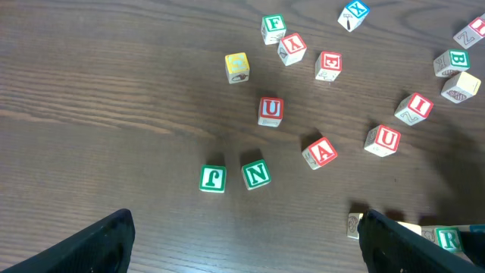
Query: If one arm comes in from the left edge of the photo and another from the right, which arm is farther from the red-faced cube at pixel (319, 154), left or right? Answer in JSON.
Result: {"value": "left"}
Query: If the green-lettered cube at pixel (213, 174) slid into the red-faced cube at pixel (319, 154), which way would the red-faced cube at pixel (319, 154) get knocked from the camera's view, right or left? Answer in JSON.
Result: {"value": "right"}
